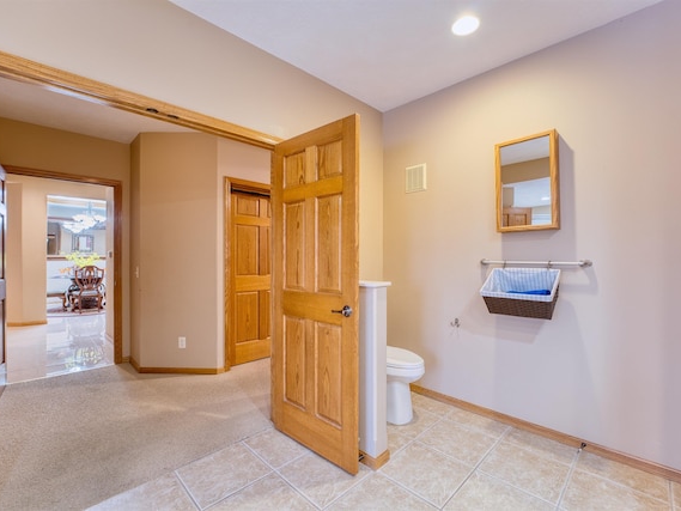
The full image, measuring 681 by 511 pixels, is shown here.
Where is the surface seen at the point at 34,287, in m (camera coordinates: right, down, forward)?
(-5.28, 0.56, 5.81)

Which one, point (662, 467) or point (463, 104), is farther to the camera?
point (463, 104)

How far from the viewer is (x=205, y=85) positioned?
77.0 inches

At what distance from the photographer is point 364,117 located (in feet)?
9.74

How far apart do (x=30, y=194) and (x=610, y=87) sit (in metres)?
7.80

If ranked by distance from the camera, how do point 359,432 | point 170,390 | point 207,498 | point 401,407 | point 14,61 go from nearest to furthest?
point 14,61
point 207,498
point 359,432
point 401,407
point 170,390

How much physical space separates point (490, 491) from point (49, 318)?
7986mm

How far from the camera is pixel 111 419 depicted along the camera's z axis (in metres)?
2.51

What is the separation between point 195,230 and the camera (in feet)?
11.7

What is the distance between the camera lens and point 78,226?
869cm

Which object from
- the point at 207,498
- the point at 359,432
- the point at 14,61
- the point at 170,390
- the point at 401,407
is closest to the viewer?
the point at 14,61

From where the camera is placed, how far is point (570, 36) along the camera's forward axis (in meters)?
2.05

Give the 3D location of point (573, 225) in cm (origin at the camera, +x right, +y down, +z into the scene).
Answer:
(149, -19, 206)

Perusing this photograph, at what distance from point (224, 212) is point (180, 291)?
3.17ft

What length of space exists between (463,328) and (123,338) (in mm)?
3718

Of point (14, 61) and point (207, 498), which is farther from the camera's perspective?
point (207, 498)

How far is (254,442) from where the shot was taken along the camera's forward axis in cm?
218

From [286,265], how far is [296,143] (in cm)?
81

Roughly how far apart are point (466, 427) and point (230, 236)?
289 cm

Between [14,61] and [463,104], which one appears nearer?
[14,61]

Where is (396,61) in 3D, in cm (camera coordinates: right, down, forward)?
(40, -139, 234)

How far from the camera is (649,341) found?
181cm

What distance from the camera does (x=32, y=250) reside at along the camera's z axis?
5818mm
